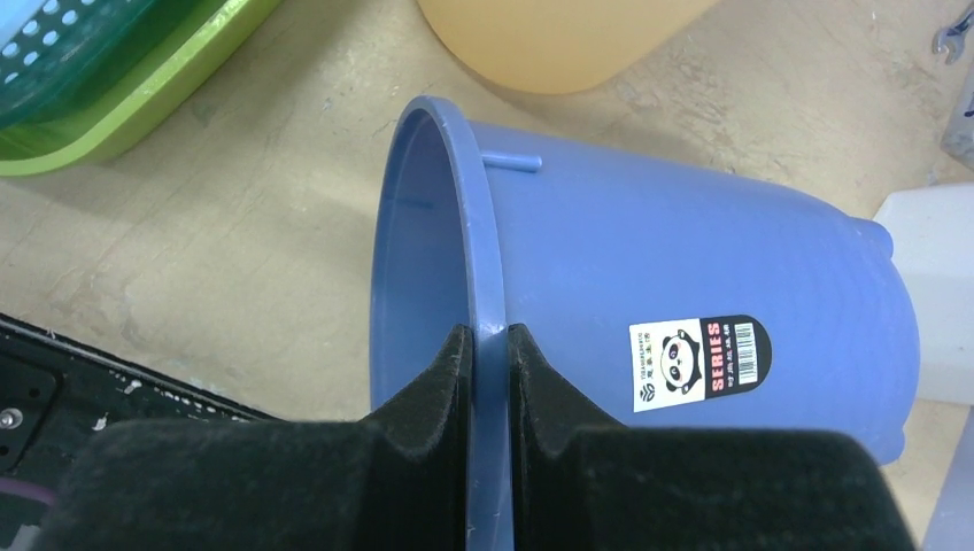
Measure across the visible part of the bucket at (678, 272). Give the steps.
Real size: about 25.9 cm
Opposite edges: (372, 302), (903, 438)
Size in pixels = sqrt((903 - 372)^2 + (438 - 302)^2) = 548 px
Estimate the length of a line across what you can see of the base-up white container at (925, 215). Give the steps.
Real size: about 19.7 cm
Opposite edges: (924, 188), (924, 397)
Size in pixels = 397 - 188 = 209 px
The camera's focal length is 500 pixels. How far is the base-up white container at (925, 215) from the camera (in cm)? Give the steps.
Depth = focal length * real size / size in pixels = 500 * 19.7 / 209 = 47.1 cm
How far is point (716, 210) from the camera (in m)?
0.193
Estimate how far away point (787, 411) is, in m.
0.182
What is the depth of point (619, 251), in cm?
16.8
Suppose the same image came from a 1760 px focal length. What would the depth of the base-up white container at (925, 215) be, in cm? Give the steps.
Depth = focal length * real size / size in pixels = 1760 * 19.7 / 209 = 165.9 cm
